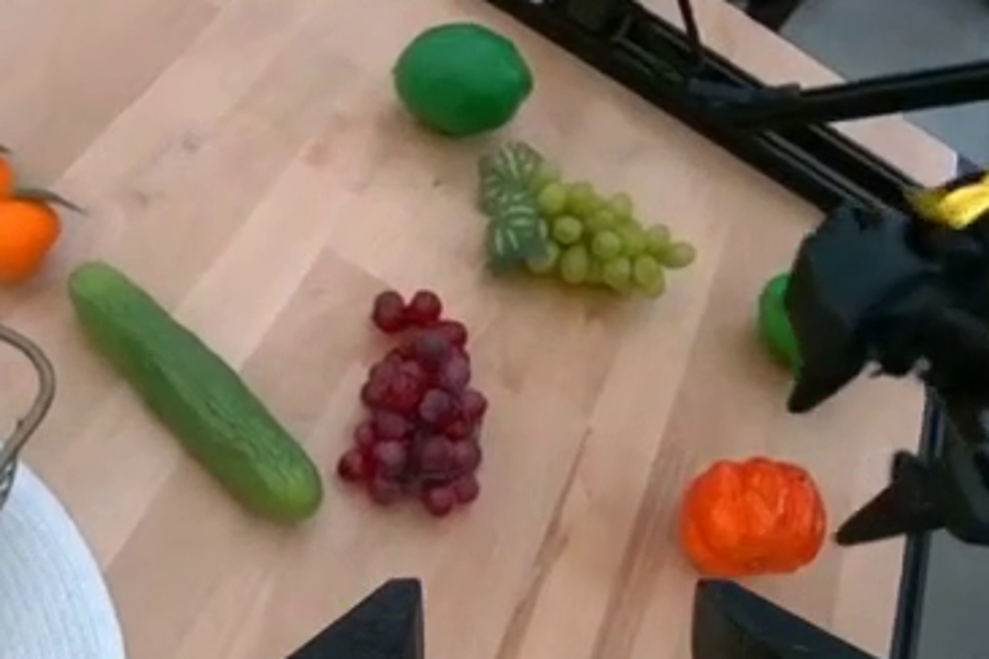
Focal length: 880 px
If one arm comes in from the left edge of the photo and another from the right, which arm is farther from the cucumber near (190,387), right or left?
right
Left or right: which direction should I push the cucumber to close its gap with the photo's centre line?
right
